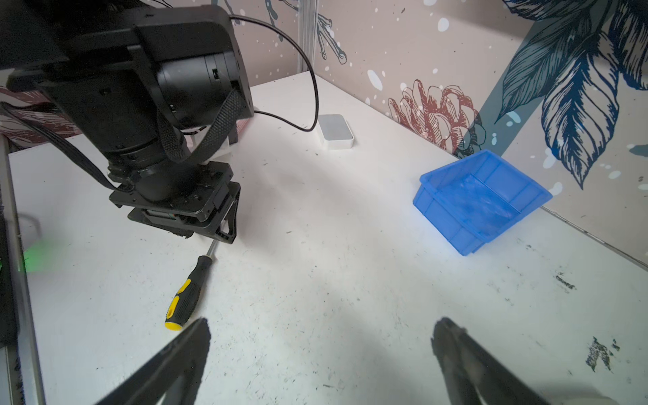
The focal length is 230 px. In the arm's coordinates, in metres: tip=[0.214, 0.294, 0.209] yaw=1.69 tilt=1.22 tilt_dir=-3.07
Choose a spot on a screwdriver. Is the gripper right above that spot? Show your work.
Screwdriver: at (190, 291)
Where the gripper would land: (299, 389)
Gap right in the image ≈ -0.137 m
Gap up in the image ≈ 0.081 m
Image right, in the arm's axes = (cos(yaw), sin(yaw)) = (cos(1.69), sin(1.69)) = (-0.119, 0.993)
Image up, in the arm's axes = (-sin(yaw), cos(yaw)) = (-0.993, -0.119)
Move = gap right × image right + gap up × image up = -0.137 × (-0.119, 0.993) + 0.081 × (-0.993, -0.119) = (-0.064, -0.146) m
Goal = tip + move = (0.214, 0.294) + (-0.064, -0.146) = (0.150, 0.148) m
Distance to move = √((-0.064)² + (-0.146)²) = 0.159 m
Lined up (within 0.02 m)? 0.159 ≥ 0.02, so no
